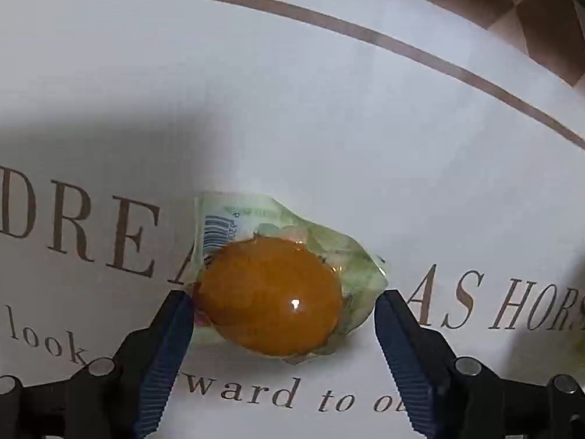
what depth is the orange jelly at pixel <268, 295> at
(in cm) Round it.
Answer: 10 centimetres.
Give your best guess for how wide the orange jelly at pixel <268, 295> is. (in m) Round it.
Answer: It measures about 0.04 metres.
